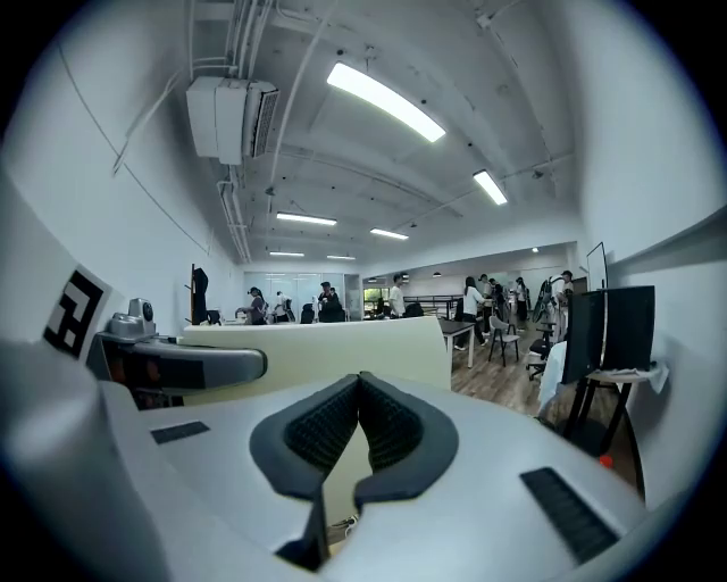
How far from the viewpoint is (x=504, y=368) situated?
2076mm

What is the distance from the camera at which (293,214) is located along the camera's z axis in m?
2.946

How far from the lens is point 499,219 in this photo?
328.5 centimetres

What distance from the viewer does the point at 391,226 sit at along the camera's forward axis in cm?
523.0

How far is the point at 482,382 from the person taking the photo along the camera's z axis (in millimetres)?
1867

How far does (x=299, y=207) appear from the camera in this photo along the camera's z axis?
4.015 meters

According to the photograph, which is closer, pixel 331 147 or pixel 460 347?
pixel 331 147

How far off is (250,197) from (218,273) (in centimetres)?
186.2

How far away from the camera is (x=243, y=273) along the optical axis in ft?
16.205

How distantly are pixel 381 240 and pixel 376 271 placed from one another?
3.801ft

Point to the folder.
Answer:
(331, 348)

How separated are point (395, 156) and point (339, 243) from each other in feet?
11.576

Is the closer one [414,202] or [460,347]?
[460,347]

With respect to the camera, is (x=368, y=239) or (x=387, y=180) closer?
(x=387, y=180)

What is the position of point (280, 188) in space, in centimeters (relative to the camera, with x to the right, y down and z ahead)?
(-169.3, -206.1, 314.2)

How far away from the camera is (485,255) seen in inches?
145.70

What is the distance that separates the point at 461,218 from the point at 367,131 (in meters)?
3.486

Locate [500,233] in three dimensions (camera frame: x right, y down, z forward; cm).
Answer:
(331.2, -124.0, 331.3)
